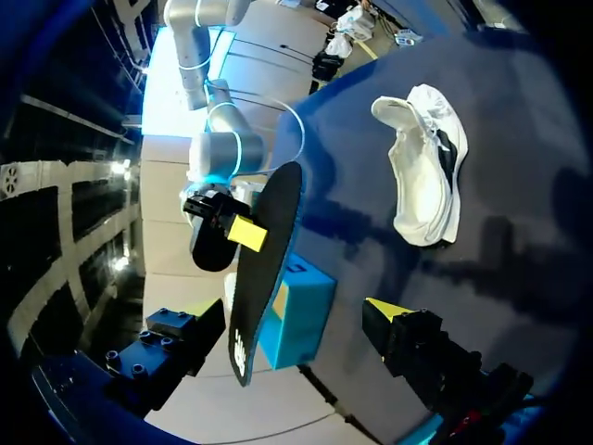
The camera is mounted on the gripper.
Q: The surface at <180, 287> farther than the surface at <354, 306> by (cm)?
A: 190.1 centimetres
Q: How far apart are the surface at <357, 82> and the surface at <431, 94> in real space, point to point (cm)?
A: 32.9 centimetres
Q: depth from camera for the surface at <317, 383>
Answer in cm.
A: 159.5 centimetres
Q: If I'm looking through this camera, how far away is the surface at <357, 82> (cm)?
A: 44.4 centimetres
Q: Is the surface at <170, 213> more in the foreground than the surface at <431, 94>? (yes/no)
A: no
